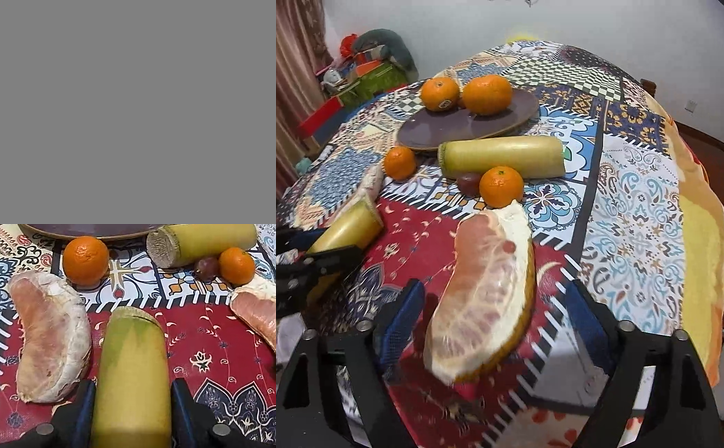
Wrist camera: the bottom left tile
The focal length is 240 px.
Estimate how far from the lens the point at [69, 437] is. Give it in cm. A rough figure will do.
8 centimeters
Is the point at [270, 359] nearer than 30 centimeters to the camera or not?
Yes
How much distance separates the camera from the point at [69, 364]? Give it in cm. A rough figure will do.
12 centimeters
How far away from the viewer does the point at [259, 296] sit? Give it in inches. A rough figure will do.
7 inches
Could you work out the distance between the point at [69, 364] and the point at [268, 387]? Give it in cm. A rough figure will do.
12 centimeters
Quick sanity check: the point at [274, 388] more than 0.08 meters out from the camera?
Yes
